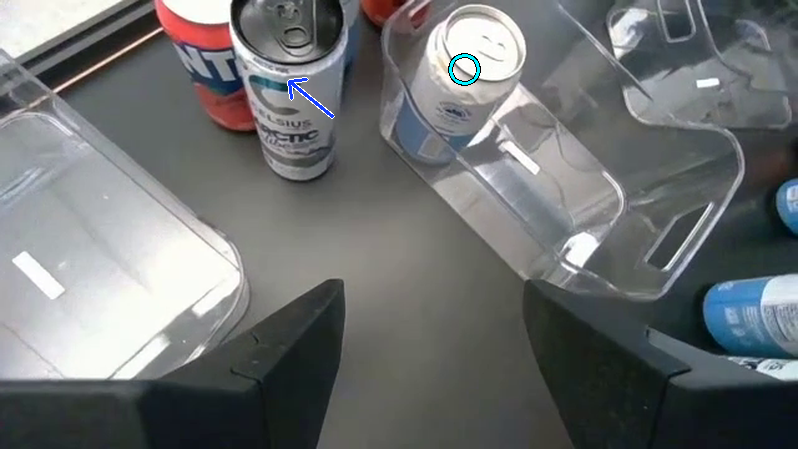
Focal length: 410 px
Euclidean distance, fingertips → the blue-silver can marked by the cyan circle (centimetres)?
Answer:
about 18.1 centimeters
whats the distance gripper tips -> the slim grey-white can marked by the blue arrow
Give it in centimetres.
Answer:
about 14.5 centimeters
